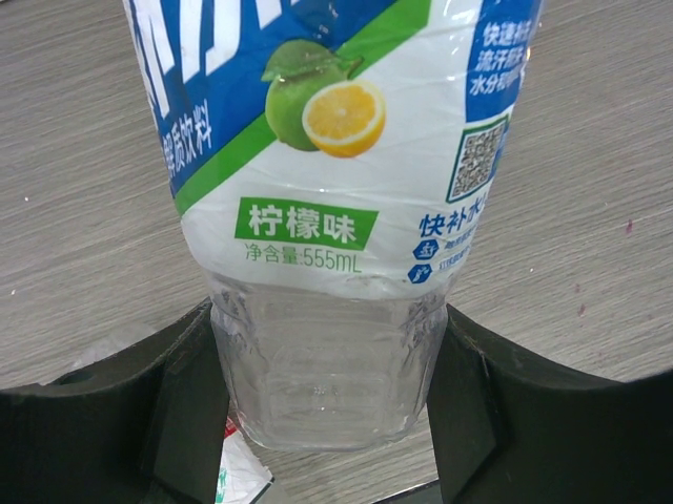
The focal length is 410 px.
Which of the spot at pixel <442, 470> and the spot at pixel <92, 293> is the camera farther from? spot at pixel <92, 293>
Depth of the spot at pixel <427, 340> from the viewer in centimeters? Roughly is fine. Number only. 11
Checking: how far is the spot at pixel <422, 169> from the spot at pixel <92, 293> in centimeters? Roughly is fine. Number only. 30
Let me know the depth of the spot at pixel <422, 169>. (in centimeters) Roughly is fine. Number only. 7
what's the real distance the spot at pixel <242, 155> to the spot at pixel <455, 380>
(in centimeters) Roughly is fine. Number only. 7
